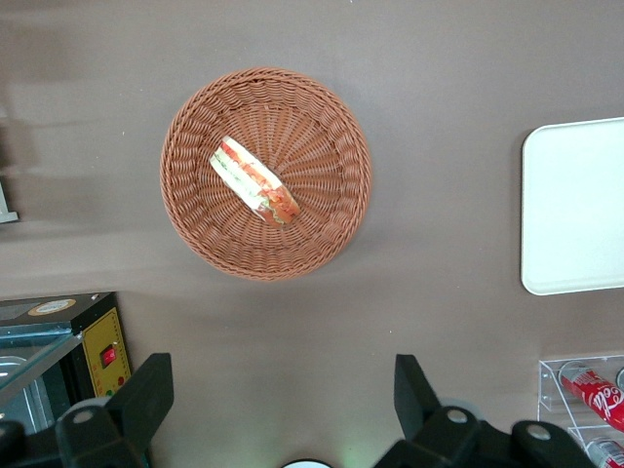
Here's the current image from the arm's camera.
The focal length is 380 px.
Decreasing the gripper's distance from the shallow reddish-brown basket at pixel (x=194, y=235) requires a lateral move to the left.
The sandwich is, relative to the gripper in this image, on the left.
